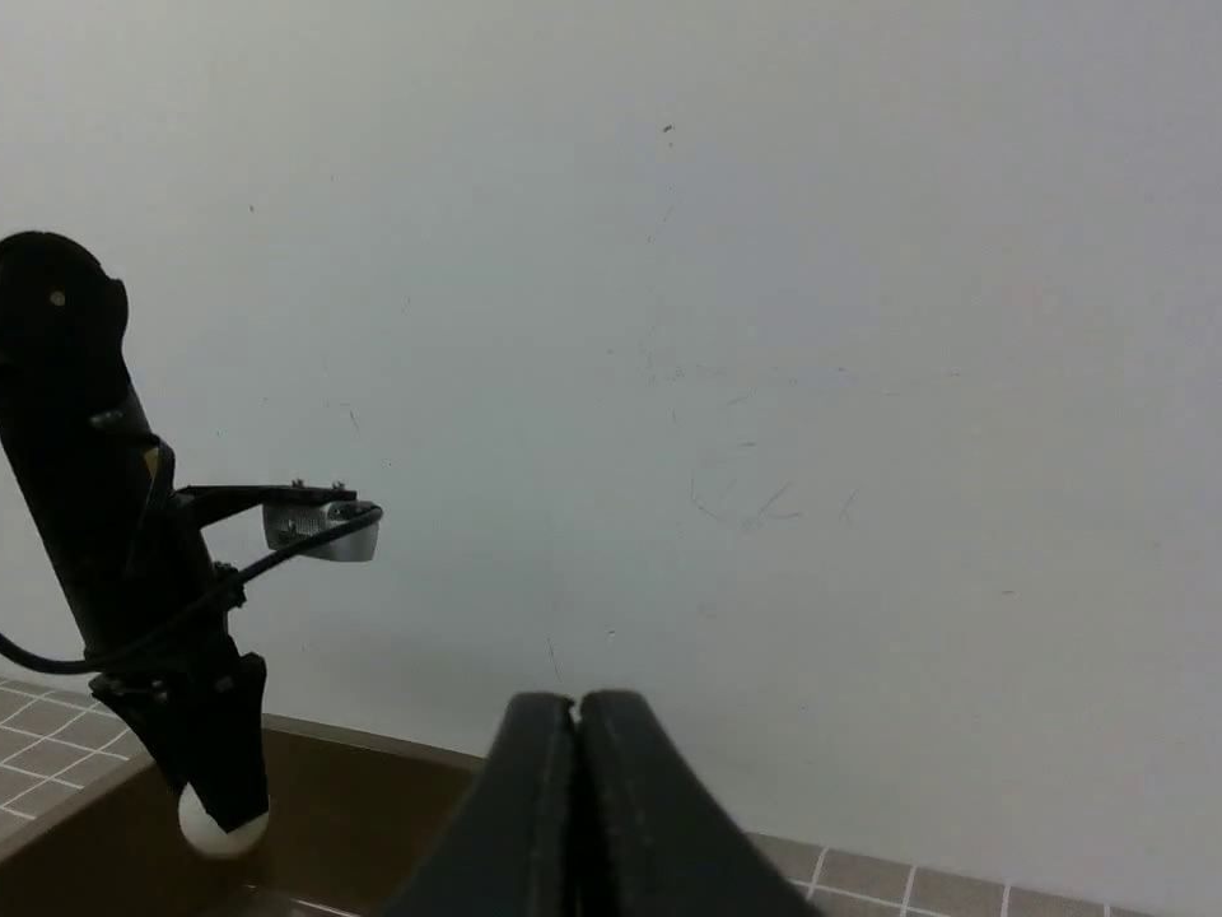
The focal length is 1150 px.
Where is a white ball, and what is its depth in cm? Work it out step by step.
Location: (222, 845)
Edges: (179, 814), (258, 841)
Apparent size = √((258 - 179)² + (841 - 814)²) = 83 px
Physical size ≈ 3.7 cm
Depth = focal length · physical size / apparent size = 1150 · 3.7 / 83 = 51.3 cm
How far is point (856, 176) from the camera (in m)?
0.541
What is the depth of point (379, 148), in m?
0.641
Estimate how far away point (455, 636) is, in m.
0.720
